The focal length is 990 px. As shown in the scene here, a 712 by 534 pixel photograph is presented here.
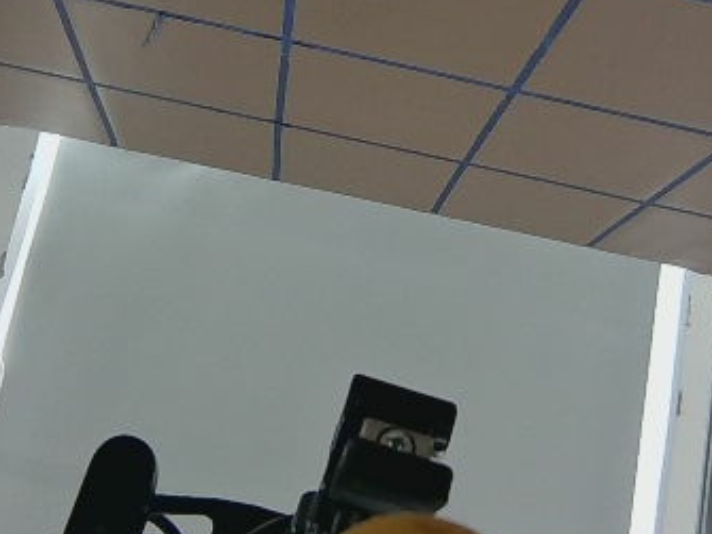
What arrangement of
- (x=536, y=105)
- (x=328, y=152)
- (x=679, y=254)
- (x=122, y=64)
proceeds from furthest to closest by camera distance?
(x=679, y=254) > (x=328, y=152) > (x=122, y=64) > (x=536, y=105)

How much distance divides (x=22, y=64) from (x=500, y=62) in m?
0.590

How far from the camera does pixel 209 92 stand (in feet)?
3.805

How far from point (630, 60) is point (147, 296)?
170.6 cm

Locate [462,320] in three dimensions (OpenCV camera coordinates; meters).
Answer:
(0.256, 0.128, 2.393)

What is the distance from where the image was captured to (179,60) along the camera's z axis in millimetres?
1084

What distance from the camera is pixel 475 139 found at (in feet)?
3.756

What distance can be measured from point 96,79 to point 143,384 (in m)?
1.316

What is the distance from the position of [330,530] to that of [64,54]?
38.17 inches

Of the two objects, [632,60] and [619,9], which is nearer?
[619,9]

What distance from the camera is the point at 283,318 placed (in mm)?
2399

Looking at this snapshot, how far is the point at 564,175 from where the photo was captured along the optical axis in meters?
1.199

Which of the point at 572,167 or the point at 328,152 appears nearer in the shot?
the point at 572,167

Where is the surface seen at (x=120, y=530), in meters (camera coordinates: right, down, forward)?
(-0.078, 0.087, 0.326)

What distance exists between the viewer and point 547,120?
3.472ft

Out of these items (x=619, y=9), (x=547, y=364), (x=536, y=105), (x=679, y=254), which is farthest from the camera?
(x=547, y=364)

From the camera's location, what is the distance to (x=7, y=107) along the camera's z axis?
4.374 feet

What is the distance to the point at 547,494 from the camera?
2.334 meters

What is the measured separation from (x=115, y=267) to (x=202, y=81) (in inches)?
53.97

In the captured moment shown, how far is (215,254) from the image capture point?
2422 mm

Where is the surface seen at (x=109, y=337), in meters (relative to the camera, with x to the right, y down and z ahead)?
(-0.601, 0.171, 2.398)

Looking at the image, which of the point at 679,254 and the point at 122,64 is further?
the point at 679,254

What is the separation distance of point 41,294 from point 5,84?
1244mm
